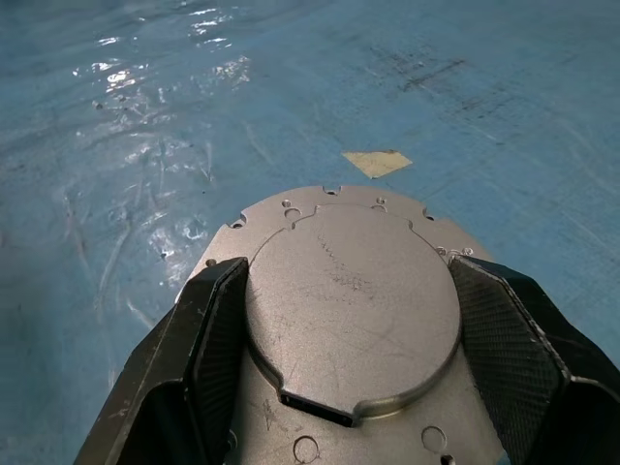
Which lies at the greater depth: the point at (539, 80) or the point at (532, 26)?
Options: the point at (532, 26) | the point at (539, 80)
the point at (532, 26)
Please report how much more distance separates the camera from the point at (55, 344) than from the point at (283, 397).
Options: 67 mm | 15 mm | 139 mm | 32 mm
67 mm
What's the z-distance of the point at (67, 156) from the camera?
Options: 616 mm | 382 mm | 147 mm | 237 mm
237 mm
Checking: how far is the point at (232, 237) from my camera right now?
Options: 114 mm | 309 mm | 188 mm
114 mm
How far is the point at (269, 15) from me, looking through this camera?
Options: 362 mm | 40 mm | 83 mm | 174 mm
362 mm
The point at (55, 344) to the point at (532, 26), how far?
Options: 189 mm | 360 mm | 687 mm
360 mm
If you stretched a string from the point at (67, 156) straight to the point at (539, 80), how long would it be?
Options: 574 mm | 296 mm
296 mm
